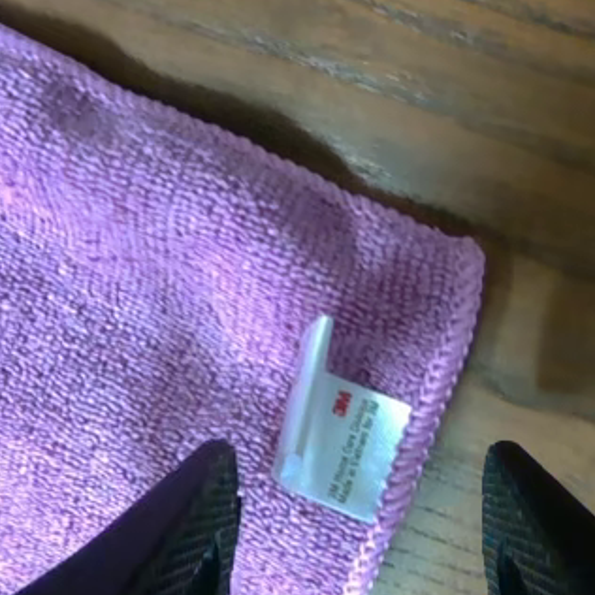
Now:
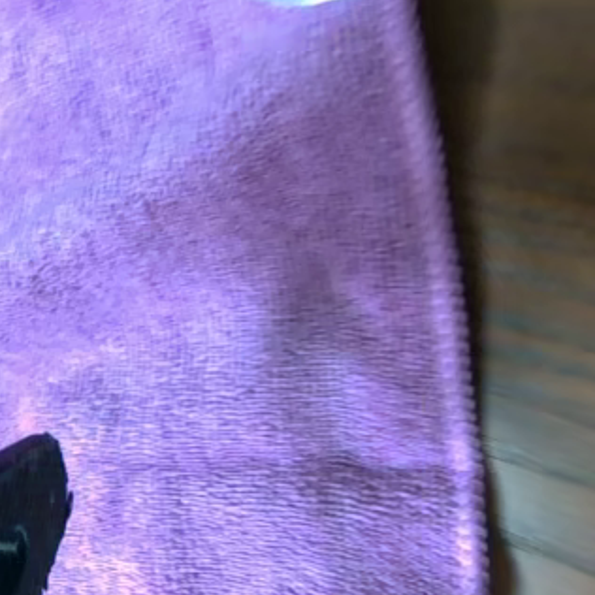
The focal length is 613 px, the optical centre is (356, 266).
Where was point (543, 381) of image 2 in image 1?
out of view
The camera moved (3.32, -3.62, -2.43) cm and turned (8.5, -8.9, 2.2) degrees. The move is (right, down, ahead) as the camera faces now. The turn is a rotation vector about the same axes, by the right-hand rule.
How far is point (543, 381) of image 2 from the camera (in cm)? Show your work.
In image 1: out of view, so can't triangulate
Estimated depth ≈ 10.8 cm
